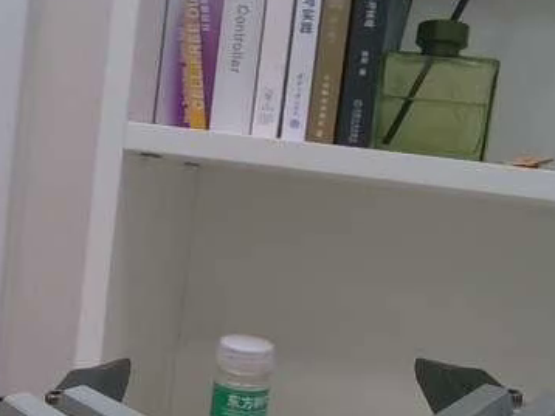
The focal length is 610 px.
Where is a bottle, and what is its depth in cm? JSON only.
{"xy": [245, 357], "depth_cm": 42.1}
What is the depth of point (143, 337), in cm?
51.1
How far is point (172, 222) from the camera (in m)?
0.557
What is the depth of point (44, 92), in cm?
67.3
